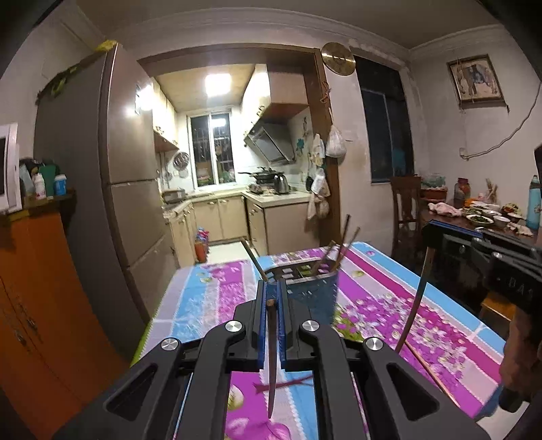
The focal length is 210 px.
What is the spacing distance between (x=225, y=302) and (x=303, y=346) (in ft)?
1.649

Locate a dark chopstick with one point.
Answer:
[272, 355]

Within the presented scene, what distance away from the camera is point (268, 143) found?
8.142 ft

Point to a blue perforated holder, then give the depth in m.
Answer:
[312,288], 0.361 m

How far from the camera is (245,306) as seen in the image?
0.326 ft

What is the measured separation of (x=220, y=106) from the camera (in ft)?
10.223

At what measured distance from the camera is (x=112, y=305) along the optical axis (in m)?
0.731

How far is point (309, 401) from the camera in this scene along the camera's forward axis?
0.240 metres

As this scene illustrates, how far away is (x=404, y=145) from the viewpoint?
1831mm

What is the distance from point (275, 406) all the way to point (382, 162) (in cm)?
208.1

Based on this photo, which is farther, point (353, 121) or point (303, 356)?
point (353, 121)

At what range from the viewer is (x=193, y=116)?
3.098m

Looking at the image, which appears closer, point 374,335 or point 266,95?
point 374,335

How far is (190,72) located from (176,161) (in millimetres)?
1665

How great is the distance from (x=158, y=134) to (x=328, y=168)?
1824 millimetres

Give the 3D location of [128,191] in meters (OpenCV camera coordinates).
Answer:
(-0.638, -0.178, 0.772)

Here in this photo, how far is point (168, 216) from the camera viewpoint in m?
1.687

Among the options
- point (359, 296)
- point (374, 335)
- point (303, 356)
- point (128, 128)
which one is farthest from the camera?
point (128, 128)

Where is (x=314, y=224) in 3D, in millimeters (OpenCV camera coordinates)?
(412, -58, 1934)
